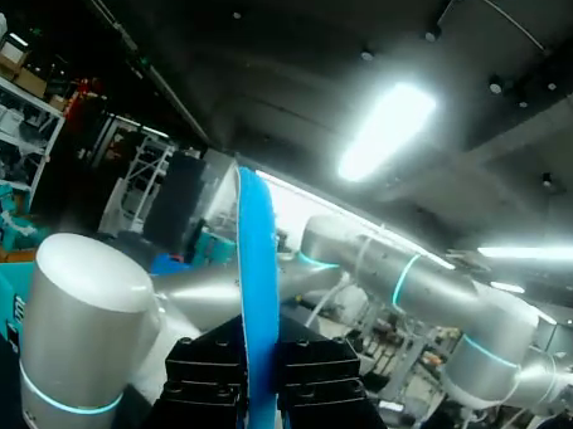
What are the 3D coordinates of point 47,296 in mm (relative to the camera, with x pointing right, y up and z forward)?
(-137, -47, 101)

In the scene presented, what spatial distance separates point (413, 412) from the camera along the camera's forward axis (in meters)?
1.565

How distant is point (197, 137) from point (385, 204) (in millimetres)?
4662

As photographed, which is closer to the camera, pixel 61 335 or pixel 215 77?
pixel 61 335

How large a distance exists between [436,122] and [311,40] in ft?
5.251

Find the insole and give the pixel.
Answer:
[257, 289]

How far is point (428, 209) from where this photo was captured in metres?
4.663

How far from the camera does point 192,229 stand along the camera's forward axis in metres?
1.922

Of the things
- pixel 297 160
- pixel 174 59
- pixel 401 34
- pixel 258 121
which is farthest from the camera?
pixel 297 160

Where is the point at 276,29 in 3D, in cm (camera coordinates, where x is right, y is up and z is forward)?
(-6.1, 202.0, 239.4)

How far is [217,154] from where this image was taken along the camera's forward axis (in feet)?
21.084

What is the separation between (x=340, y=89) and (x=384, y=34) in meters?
1.111

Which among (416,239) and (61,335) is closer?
(61,335)

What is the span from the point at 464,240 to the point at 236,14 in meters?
5.807

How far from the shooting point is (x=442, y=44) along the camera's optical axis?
5.186 ft

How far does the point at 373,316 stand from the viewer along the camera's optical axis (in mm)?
3401

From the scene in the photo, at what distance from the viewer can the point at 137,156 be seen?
412.5 cm

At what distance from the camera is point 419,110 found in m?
1.841
